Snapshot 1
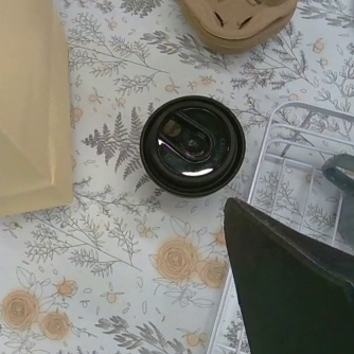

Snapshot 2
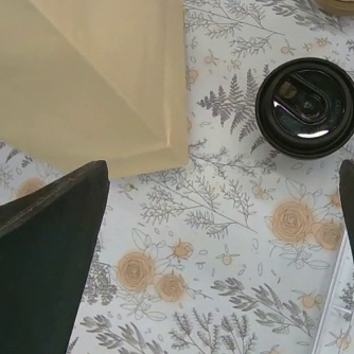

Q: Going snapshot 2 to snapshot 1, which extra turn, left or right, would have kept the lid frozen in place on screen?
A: left
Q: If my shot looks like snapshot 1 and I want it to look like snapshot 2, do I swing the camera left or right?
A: left
